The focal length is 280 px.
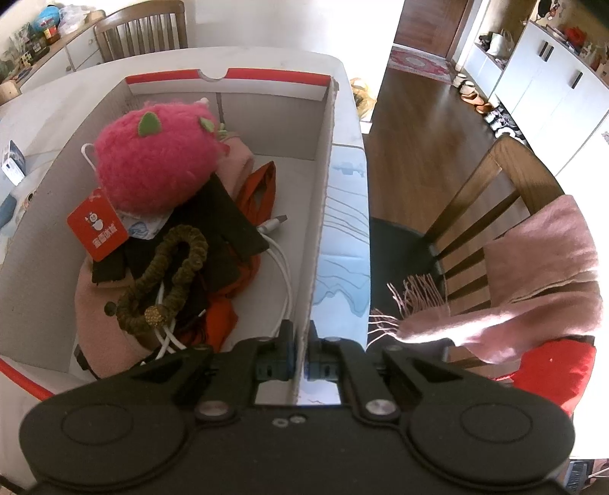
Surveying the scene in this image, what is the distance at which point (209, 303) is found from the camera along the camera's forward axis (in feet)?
0.610

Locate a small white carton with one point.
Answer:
(11, 160)

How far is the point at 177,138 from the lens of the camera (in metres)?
0.157

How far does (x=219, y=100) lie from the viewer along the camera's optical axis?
8.94 inches

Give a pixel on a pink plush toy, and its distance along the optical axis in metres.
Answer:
[156,171], 0.158 metres

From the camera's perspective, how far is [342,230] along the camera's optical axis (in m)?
0.256

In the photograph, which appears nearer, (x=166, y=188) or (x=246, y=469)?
(x=246, y=469)

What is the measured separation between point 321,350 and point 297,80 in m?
0.222

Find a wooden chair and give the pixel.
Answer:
(495, 198)

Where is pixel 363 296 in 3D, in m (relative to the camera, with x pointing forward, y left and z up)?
(0.231, -0.044, -0.023)

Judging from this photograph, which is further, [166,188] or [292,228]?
[292,228]

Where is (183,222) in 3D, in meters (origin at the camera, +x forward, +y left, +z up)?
(0.195, 0.095, 0.035)

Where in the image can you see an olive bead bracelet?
(168, 274)

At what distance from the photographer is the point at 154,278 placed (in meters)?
0.166

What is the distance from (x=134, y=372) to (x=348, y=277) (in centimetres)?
18.9

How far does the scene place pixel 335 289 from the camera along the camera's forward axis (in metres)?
0.229

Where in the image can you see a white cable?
[284,274]

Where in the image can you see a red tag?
[97, 229]

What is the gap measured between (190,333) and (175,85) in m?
0.226

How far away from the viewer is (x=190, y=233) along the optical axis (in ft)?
0.592

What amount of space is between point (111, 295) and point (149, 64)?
484 mm

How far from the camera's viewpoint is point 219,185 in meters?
0.200

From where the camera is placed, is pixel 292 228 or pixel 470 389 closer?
pixel 470 389
